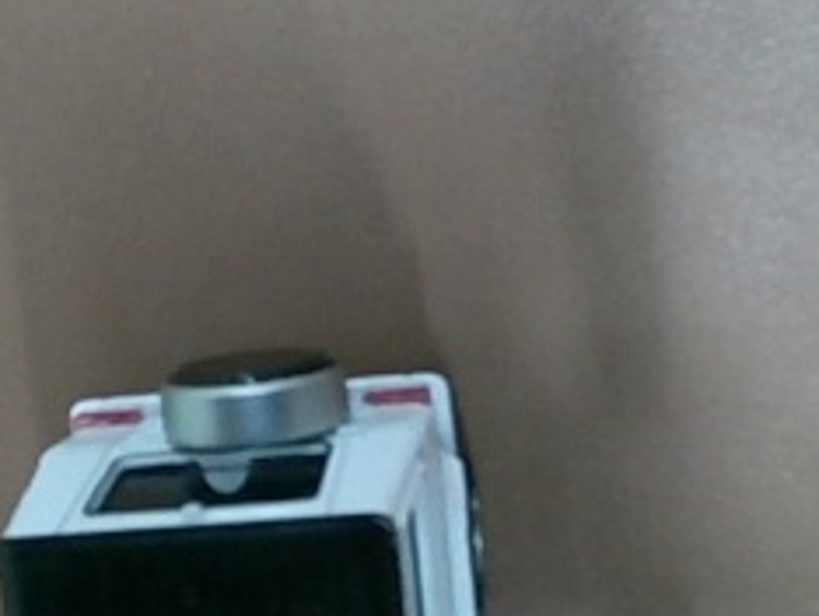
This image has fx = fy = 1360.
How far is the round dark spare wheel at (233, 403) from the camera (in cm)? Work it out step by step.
Physical size ≈ 2.0 cm
Edge pixels: (161, 413), (345, 388)
Apparent size = √((345 - 161)² + (413 - 388)²) = 186 px
Distance from the camera = focal length · physical size / apparent size = 1360 · 2.0 / 186 = 14.6 cm
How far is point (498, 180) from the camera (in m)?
0.182
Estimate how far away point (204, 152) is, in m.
0.182
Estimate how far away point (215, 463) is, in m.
0.148
